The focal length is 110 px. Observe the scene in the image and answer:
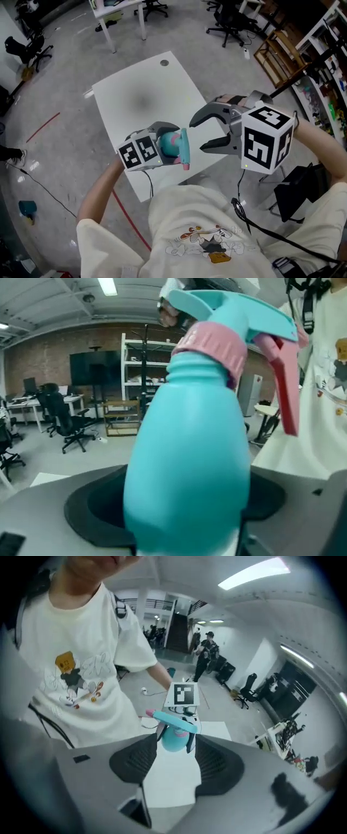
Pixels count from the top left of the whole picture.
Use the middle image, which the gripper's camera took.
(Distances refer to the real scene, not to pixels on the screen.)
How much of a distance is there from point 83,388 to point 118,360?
49.70 inches

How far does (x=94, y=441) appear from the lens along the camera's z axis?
1931 mm

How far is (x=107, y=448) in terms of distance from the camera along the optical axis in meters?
1.763

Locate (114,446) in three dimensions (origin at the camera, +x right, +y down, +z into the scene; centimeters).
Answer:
(-104.9, 53.7, 184.7)

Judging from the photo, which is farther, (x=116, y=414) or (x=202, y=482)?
(x=116, y=414)

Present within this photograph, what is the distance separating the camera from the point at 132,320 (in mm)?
2091

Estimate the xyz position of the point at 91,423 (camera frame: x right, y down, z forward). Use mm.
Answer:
(-2070, 175, 2466)

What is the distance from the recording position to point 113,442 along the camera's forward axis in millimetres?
1966

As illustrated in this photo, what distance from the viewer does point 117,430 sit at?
2.193 metres

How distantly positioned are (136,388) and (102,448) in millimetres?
1691

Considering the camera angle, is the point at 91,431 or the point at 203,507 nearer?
the point at 203,507

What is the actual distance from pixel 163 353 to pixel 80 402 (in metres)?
2.505

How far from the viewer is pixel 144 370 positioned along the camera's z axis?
1182 mm

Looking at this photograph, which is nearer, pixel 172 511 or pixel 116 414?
pixel 172 511

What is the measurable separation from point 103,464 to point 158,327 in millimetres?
3228

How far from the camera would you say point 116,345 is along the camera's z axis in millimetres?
2299

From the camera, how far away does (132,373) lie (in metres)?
2.621
